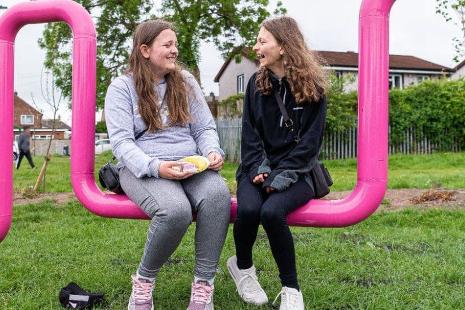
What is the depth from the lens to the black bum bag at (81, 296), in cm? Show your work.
Opposite edges: (60, 288), (101, 303)
Actual size parallel to the image plane: about 23.5 cm
Size in pixels = sqrt((101 - 60)^2 + (303 - 288)^2) = 44 px
Focal length: about 510 px
Distance = focal length * actual size / size in pixels = 510 * 23.5 / 44 = 272.4 cm
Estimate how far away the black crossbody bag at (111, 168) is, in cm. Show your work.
Opposite edges: (142, 130), (119, 194)
Actual size parallel to the image plane: about 37.3 cm
Size in pixels = sqrt((142 - 119)^2 + (194 - 130)^2) = 68 px
Distance = focal length * actual size / size in pixels = 510 * 37.3 / 68 = 279.8 cm
